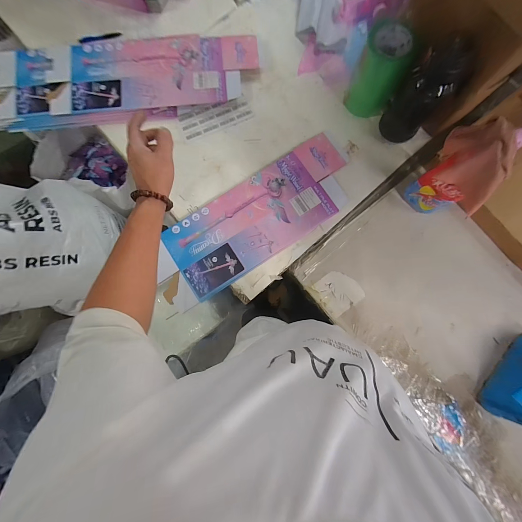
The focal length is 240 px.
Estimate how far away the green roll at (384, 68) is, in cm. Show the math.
Edge pixels: (399, 19), (362, 117)
True size: about 25.7 cm
Size in the image = sqrt((399 - 362)^2 + (117 - 19)^2) = 105 px
Distance from the camera = focal length * true size / size in the image = 240 * 25.7 / 105 = 58.7 cm
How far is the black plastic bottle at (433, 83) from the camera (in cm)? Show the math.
Edge pixels: (470, 38), (386, 140)
True size: about 29.3 cm
Size in the image = sqrt((470 - 386)^2 + (140 - 38)^2) = 132 px
Distance from the camera = focal length * true size / size in the image = 240 * 29.3 / 132 = 53.3 cm
